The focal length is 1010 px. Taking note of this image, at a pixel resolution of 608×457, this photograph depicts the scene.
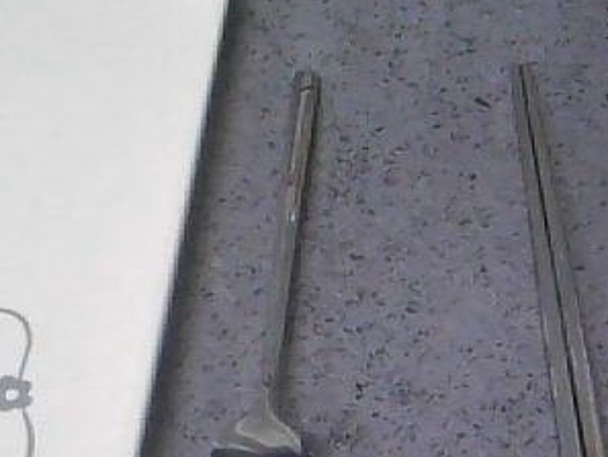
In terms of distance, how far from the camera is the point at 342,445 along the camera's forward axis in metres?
0.280

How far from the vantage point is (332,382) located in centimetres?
29.1

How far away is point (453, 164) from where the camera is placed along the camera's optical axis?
13.19 inches

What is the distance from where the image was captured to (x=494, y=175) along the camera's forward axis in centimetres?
33.2

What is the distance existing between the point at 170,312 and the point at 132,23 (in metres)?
0.123

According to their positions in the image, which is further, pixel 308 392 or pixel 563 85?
pixel 563 85

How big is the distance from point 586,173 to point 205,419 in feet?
0.484

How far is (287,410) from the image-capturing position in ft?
0.943

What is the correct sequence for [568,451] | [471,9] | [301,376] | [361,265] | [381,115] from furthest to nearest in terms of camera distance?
[471,9] → [381,115] → [361,265] → [301,376] → [568,451]

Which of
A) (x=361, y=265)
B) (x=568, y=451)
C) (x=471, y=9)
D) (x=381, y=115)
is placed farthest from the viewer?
(x=471, y=9)

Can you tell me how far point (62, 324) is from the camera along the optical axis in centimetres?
30.8

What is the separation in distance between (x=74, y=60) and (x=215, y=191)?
3.04 inches

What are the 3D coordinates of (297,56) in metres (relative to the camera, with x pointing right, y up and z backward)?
(-0.002, 0.061, -0.368)

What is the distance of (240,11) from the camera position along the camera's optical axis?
0.383m

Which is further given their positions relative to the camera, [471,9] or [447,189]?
[471,9]

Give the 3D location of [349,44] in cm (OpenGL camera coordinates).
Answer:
(1.7, 6.7, -37.0)

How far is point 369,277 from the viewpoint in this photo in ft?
1.022

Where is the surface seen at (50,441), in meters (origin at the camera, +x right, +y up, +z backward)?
(-0.069, -0.059, -0.286)

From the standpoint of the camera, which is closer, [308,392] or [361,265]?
[308,392]

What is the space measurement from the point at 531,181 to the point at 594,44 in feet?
0.235

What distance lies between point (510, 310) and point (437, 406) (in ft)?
0.130

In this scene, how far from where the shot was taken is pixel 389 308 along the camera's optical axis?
305 mm

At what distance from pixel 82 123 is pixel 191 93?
3.7 cm
